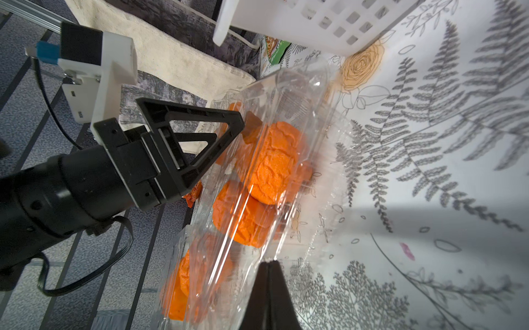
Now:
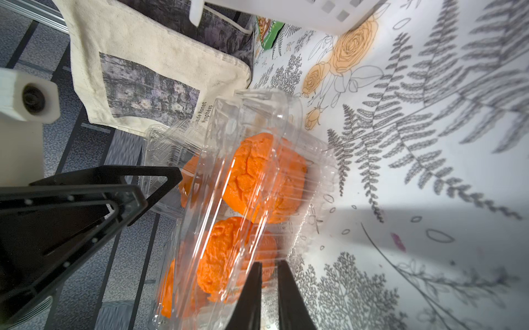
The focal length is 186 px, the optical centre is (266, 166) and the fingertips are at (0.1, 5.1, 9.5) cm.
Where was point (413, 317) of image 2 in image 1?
[424, 324]
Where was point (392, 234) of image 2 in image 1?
[401, 244]
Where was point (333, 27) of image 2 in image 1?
[342, 49]
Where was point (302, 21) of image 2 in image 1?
[315, 43]
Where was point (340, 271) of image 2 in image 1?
[350, 279]
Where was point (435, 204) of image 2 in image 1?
[442, 215]
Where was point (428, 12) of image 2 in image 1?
[431, 41]
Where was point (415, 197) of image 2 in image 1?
[422, 209]
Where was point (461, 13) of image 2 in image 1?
[462, 44]
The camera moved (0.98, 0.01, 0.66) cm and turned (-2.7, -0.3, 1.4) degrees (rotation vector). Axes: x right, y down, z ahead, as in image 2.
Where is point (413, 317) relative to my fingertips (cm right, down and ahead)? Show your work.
In image 1: (424, 324)
Lens distortion: small
With the camera's turn undone = (424, 324) rotated by (2.7, 0.3, -1.4) degrees = (423, 306)
Parallax in y = 306 - 317 = -11 px
Pixels from centre = 306 - 166 = 140 px
Depth = (focal length · move down - pixels from centre · move ahead) / parallax = (186 · 0.01 - 140 · 0.66) / (-11) = (1.86 - 92.4) / (-11) = -90.54 / (-11) = 8.2 cm
Right of the camera ≈ 6.6 cm
Down from the camera ≈ 6.3 cm
From the fingertips = (right, down, depth) - fingertips = (6.6, 6.3, 8.2) - (0.1, 5.1, 9.5) = (6.5, 1.2, -1.3) cm
If I closed now, would that point be between the fingertips? no
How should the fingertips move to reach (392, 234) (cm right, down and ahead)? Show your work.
In image 1: (401, 244)
Lens distortion: small
With the camera's turn undone = (401, 244) rotated by (2.7, 0.3, -1.4) degrees = (402, 231)
Parallax in x = 402 - 392 = 10 px
Pixels from centre = 402 - 266 = 136 px
Depth = (focal length · move right - pixels from centre · move ahead) / parallax = (186 · 0.98 - 136 · 0.66) / 10 = (182.28 - 89.76) / 10 = 92.52 / 10 = 9.3 cm
Right of the camera ≈ 6.4 cm
Down from the camera ≈ 3.2 cm
From the fingertips = (right, down, depth) - fingertips = (6.4, 3.2, 9.3) - (0.1, 5.1, 9.5) = (6.3, -1.9, -0.2) cm
If I closed now, would that point be between the fingertips? no
